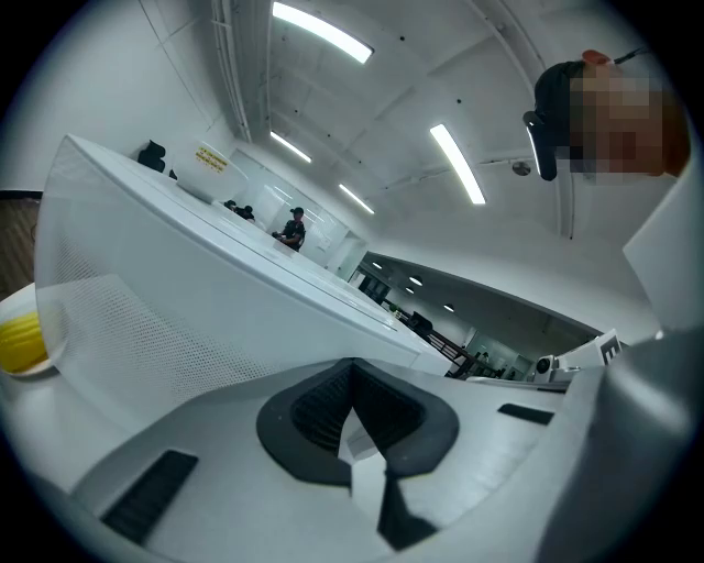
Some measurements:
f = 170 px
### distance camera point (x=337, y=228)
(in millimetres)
5357mm

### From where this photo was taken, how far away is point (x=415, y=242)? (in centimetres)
414.6cm

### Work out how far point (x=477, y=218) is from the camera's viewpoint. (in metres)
2.920m

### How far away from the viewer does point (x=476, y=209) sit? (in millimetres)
2930mm

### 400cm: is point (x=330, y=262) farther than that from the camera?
Yes

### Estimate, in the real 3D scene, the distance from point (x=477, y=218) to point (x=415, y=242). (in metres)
1.626m

